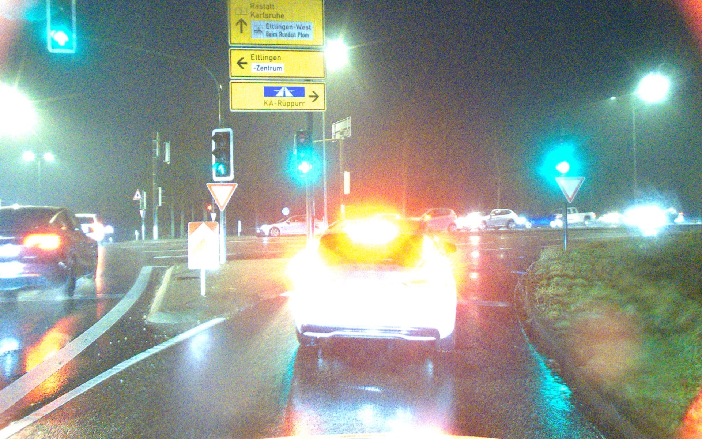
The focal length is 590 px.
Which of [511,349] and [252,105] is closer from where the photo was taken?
[511,349]

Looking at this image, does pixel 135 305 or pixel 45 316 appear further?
pixel 135 305

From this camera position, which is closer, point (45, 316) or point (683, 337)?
point (683, 337)

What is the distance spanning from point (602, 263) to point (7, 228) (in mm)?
12857

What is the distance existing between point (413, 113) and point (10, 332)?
45686 mm

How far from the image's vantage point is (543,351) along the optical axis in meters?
6.81

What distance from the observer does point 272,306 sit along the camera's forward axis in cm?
978

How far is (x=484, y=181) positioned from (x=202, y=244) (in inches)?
1992

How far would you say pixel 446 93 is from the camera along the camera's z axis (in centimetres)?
6679

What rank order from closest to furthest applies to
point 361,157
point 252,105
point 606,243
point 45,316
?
point 45,316, point 252,105, point 606,243, point 361,157

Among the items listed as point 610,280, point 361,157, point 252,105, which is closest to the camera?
point 610,280

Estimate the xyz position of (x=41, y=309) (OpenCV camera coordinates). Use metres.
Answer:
(-4.94, 1.40, 9.24)

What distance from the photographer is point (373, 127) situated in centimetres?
5222

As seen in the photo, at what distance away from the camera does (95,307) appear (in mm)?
9661

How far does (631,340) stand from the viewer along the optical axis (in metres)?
6.32

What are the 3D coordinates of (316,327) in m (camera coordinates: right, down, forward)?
(-0.41, 1.08, 6.00)

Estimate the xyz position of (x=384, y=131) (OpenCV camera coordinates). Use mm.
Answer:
(2437, -7200, 52671)

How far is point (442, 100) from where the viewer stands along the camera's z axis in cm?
6655

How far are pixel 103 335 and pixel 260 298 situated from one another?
3.26m

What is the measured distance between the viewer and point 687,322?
7474mm

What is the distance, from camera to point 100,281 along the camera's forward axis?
1266cm

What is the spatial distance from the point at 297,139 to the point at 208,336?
3093cm

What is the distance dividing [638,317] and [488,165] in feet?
164
